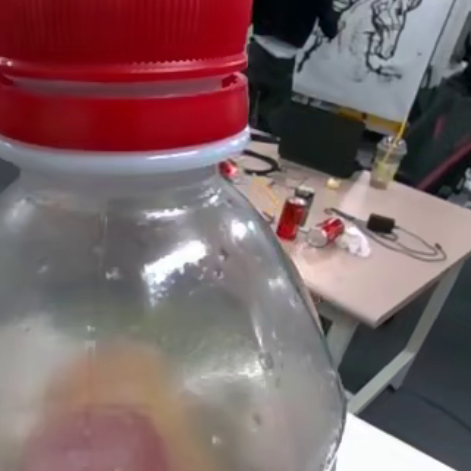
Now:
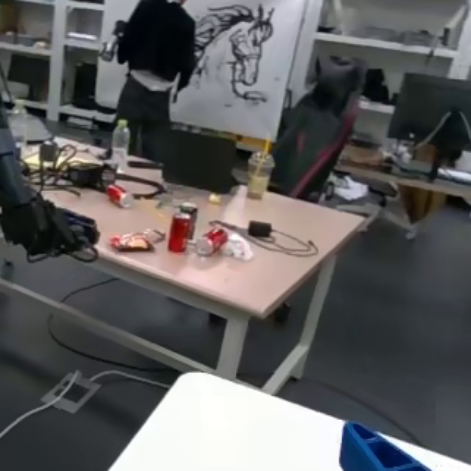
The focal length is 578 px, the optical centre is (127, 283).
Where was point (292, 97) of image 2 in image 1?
[432, 76]
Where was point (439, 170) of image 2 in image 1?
out of view
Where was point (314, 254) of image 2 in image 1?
[441, 260]
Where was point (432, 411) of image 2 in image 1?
out of view
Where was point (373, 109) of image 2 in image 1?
out of view
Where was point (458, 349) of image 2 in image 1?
out of view
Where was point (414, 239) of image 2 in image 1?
out of view
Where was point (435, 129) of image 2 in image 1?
out of view
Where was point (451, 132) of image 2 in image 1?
out of view
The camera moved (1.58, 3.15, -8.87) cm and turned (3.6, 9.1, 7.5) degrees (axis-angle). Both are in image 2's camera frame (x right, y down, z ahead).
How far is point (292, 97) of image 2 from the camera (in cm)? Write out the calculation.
Same point in image 1: (432, 76)
Lens distortion: small
Corrected for the turn = (432, 76) rotated by (-3.6, -9.1, -7.5) degrees = (294, 99)
Disparity in x = 294 - 292 = 2 px, too small to triangulate
Depth ≈ 575.4 cm
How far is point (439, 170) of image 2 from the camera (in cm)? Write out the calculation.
Same point in image 1: out of view, so can't triangulate
Depth ≈ 332.8 cm
